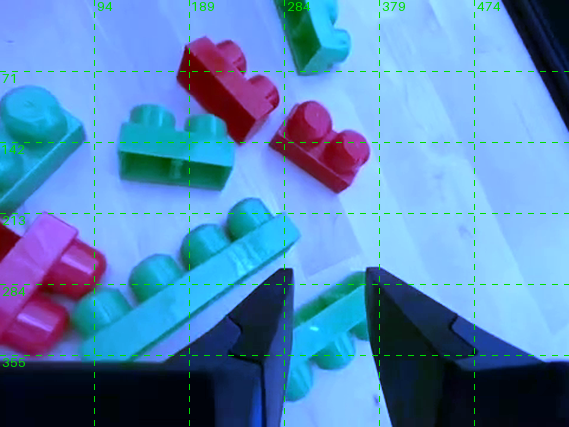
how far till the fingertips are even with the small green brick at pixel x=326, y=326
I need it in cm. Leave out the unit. 8.8
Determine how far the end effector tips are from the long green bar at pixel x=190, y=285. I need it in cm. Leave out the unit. 11.2
